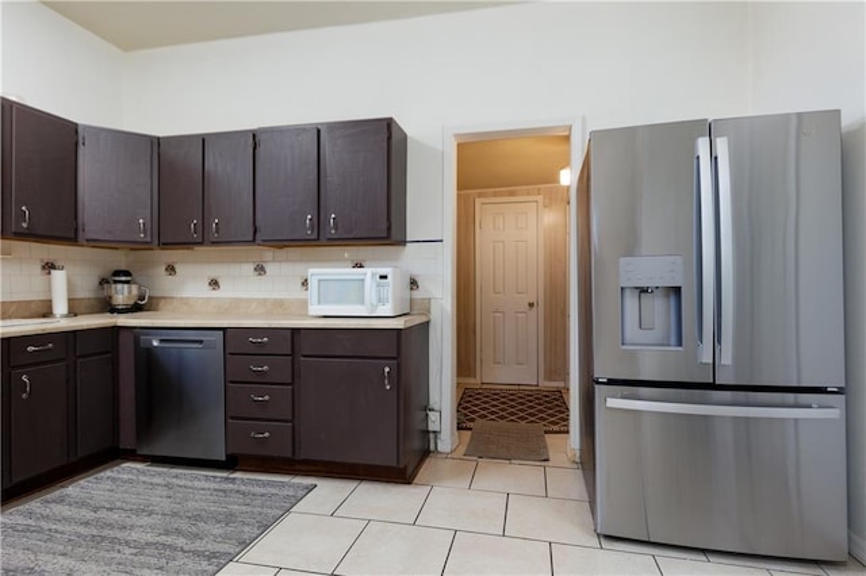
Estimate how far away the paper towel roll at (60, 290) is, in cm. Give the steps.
Opposite edges: (58, 269), (61, 316)
Real span ≈ 31.4 cm
Apparent span = √((61 − 58)² + (316 − 269)²) = 47 px
Focal length ≈ 430 px
Depth = focal length × real span / apparent span = 430 × 31.4 / 47 = 287.3 cm
